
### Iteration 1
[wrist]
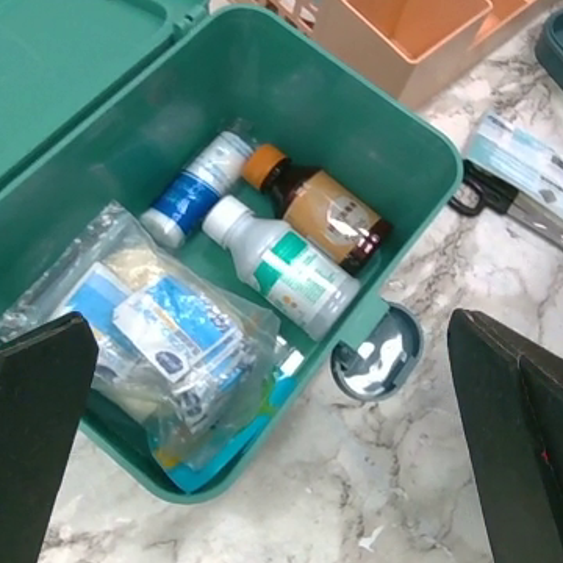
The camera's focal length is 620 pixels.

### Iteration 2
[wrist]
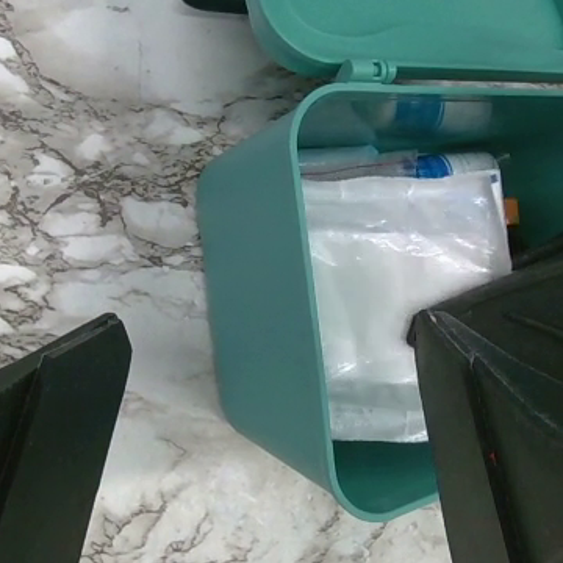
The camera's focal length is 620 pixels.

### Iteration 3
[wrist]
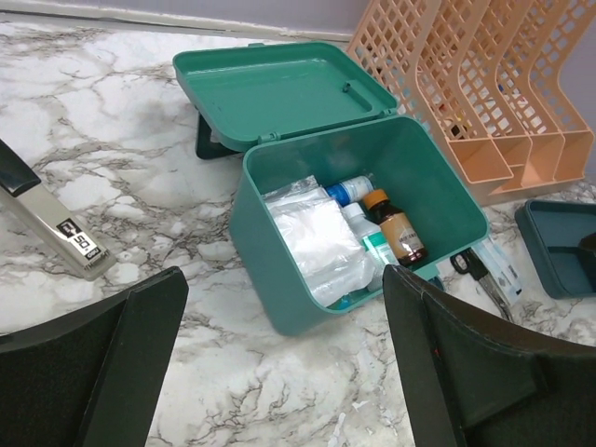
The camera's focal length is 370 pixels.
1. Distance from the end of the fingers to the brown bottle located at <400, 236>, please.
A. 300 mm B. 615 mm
A
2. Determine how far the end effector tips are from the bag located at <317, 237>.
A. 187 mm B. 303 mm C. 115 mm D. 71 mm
A
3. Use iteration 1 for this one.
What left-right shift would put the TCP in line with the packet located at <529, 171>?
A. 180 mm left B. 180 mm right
B
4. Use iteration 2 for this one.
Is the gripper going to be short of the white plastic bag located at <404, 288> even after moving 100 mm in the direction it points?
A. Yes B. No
B
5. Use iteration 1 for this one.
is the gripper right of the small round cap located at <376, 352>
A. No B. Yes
A
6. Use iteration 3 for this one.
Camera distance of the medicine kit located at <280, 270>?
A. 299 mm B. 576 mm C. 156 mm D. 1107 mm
A
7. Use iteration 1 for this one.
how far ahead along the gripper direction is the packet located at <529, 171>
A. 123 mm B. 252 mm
B
